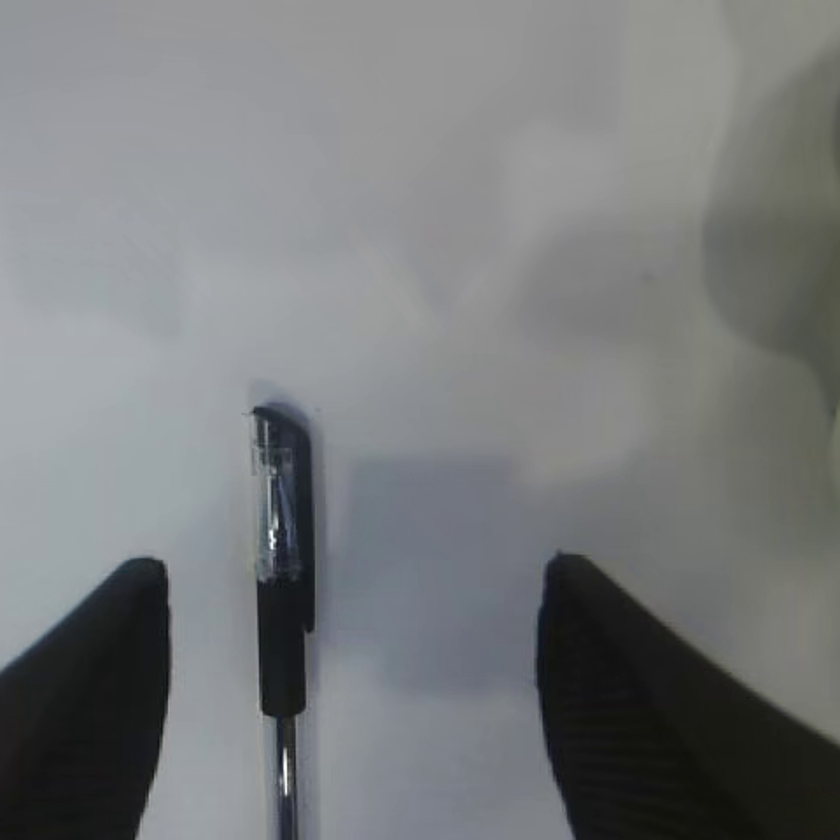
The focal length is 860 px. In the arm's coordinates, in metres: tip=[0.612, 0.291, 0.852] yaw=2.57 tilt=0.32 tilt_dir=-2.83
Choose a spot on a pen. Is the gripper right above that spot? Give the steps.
Pen: pixel (282, 560)
Where the gripper would land: (286, 495)
Offset right in the picture ≈ -0.001 m
Offset up in the picture ≈ -0.015 m
Picture right, in the arm's axes = (cos(yaw), sin(yaw)) = (cos(2.57), sin(2.57)) = (-0.841, 0.541)
Picture up, in the arm's axes = (-sin(yaw), cos(yaw)) = (-0.541, -0.841)
Move = offset right × picture right + offset up × picture up = -0.001 × (-0.841, 0.541) + (-0.015) × (-0.541, -0.841) = (0.009, 0.012) m
New position = tip + move = (0.612, 0.291) + (0.009, 0.012) = (0.621, 0.303) m
Length of the move = √(0.009² + 0.012²) = 0.015 m
Lined up (within 0.02 m)? 0.015 < 0.02, so yes
